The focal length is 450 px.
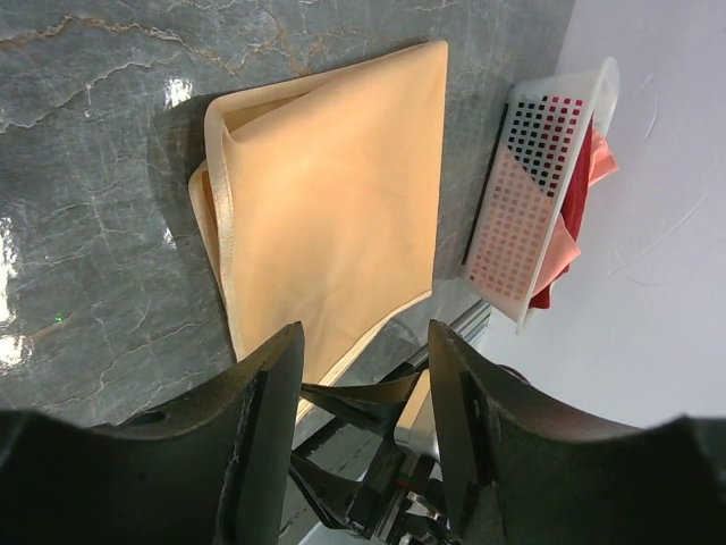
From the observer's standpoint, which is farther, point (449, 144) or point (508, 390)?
point (449, 144)

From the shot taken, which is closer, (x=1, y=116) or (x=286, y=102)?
(x=1, y=116)

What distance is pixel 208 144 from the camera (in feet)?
0.622

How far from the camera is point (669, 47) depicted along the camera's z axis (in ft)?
2.182

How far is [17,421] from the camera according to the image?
0.034m

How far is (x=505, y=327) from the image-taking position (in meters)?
0.910

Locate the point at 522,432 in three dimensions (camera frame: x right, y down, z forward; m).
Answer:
(0.022, 0.022, 0.063)

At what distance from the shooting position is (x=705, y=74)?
65.2 centimetres

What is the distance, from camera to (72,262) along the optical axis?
0.173 m

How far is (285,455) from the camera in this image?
11.7 cm

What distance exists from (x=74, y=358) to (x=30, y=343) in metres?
0.020

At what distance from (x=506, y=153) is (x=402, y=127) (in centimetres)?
27.5

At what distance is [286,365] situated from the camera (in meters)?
0.116

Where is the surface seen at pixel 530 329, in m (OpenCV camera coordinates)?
(0.321, 0.110, 0.885)

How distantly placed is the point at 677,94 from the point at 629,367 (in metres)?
0.465

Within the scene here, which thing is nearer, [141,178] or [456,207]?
[141,178]

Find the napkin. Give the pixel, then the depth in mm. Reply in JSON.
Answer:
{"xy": [329, 193], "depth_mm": 296}

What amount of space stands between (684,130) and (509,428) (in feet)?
2.649
